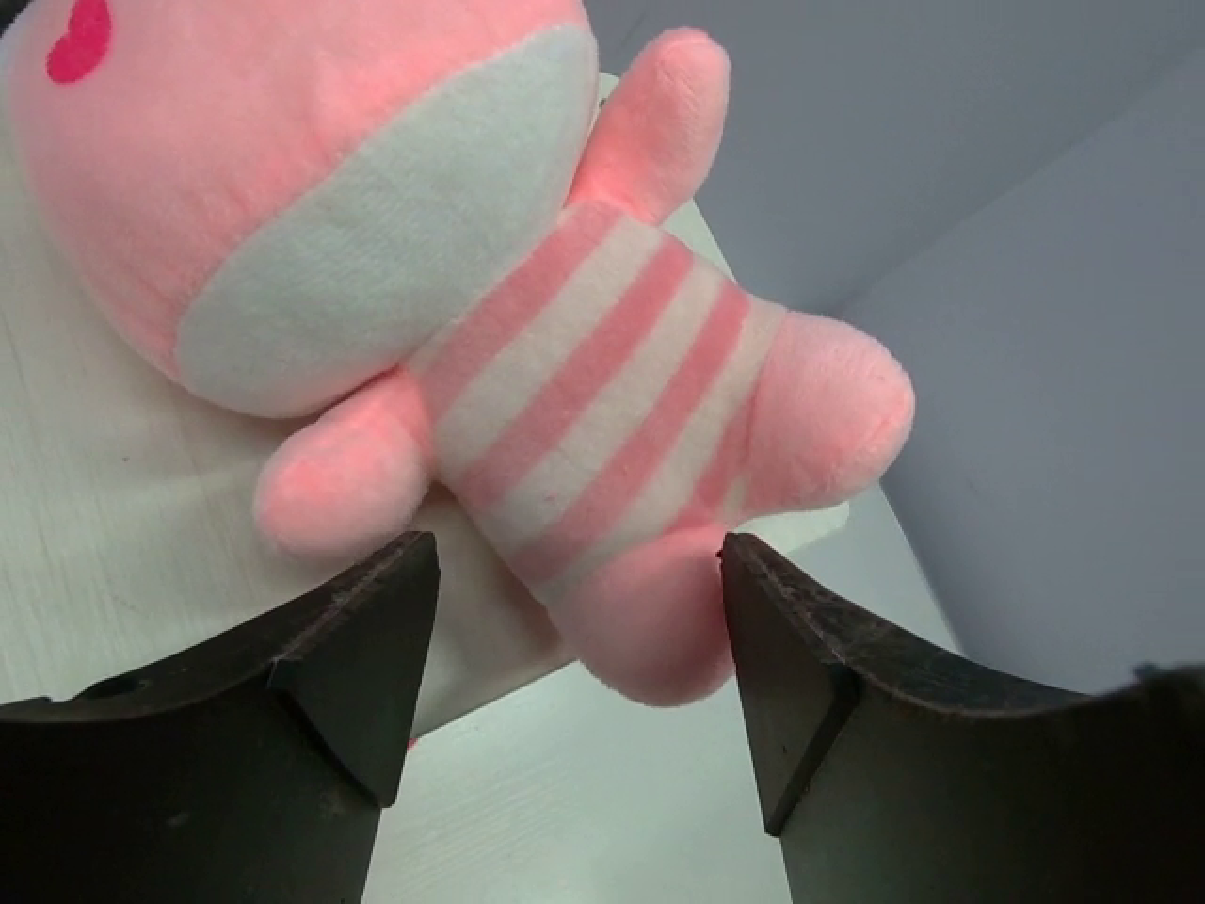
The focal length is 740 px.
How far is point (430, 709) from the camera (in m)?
0.161
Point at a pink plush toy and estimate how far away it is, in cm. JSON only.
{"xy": [349, 211], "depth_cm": 11.7}
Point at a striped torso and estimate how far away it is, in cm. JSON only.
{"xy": [588, 394], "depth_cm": 14.4}
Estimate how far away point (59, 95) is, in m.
0.111
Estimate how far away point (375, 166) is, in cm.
11.5
